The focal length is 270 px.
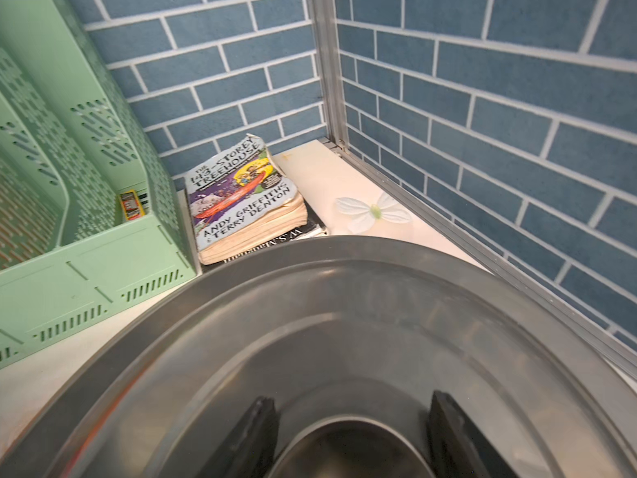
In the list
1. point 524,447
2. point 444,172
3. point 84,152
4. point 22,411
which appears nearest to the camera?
point 524,447

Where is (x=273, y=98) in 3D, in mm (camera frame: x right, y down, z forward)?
(-78, -236, 518)

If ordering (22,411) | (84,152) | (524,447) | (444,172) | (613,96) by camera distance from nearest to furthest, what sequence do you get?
1. (524,447)
2. (613,96)
3. (22,411)
4. (444,172)
5. (84,152)

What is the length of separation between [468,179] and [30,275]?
49.0 cm

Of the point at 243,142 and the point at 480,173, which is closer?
the point at 480,173

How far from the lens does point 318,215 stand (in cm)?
39.7

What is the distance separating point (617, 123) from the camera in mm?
194

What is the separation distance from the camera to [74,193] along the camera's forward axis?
0.359 meters

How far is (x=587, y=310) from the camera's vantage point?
0.267 meters

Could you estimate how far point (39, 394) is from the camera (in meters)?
0.287

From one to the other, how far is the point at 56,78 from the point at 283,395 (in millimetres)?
511

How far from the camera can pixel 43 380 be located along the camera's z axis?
11.73 inches

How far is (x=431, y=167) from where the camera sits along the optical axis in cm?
41.1

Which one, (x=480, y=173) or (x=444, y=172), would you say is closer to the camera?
(x=480, y=173)

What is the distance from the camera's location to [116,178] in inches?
19.46

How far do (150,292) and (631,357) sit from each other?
20.33 inches

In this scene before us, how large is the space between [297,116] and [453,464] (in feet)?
1.826

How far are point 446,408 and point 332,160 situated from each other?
0.468 meters

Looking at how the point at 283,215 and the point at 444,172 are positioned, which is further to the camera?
the point at 444,172

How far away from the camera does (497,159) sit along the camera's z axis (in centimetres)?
30.3

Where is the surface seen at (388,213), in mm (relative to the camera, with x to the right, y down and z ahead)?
(99, -32, 376)

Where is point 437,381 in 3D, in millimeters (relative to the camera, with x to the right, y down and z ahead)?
(53, 59, 115)

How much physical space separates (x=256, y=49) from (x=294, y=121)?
122 millimetres
